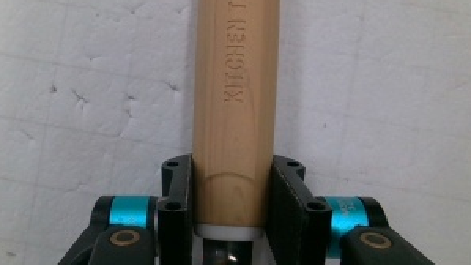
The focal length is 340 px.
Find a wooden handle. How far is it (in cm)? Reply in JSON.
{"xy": [235, 79], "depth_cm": 8.2}
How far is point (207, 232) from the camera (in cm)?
8.2
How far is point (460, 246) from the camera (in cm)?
11.2
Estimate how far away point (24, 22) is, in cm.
11.0
